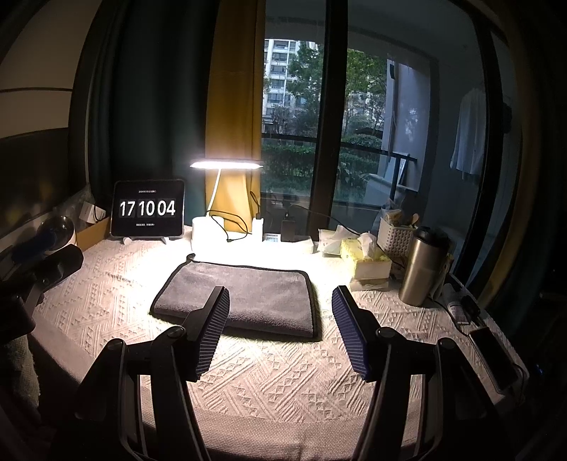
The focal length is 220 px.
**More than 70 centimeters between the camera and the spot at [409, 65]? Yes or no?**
Yes

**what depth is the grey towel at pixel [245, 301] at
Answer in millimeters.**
386

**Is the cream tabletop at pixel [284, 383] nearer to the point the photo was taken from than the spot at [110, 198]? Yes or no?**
Yes

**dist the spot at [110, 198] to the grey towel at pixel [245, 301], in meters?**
0.614

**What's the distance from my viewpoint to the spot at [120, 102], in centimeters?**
47.6

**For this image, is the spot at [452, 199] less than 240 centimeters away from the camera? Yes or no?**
Yes

